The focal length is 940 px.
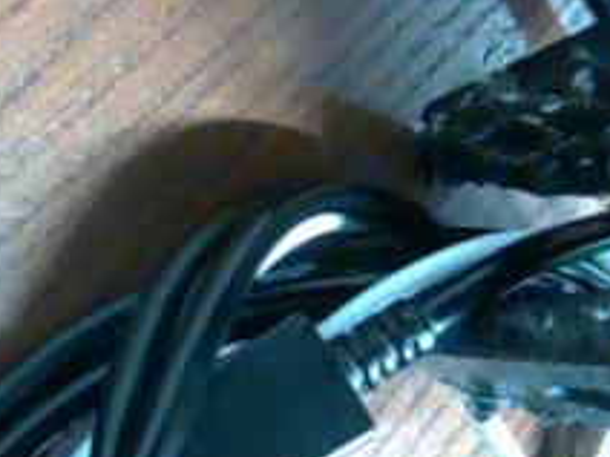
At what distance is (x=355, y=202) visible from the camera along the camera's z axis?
11.1 cm

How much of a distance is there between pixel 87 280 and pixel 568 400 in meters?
0.05

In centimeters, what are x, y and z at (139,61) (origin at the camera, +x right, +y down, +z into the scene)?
(-1.7, -1.7, 9.6)

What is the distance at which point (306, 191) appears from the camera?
0.347ft

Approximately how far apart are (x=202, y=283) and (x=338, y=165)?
31mm

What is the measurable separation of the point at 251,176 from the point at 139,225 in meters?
0.02

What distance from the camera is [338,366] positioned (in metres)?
0.09

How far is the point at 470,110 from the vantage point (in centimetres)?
11.6

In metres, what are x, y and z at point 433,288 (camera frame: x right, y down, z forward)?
(0.013, 0.007, 0.108)

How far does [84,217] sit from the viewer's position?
0.303 ft

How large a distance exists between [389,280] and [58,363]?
38 mm

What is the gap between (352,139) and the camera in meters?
0.12

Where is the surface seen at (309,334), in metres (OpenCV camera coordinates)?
(0.000, 0.010, 0.093)

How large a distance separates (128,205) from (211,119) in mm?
14

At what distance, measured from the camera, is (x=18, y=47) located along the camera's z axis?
8.6 centimetres

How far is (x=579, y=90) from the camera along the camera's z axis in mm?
109

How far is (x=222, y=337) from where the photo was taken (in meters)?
0.09

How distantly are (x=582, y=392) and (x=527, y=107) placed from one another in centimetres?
3.2

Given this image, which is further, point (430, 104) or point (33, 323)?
point (430, 104)
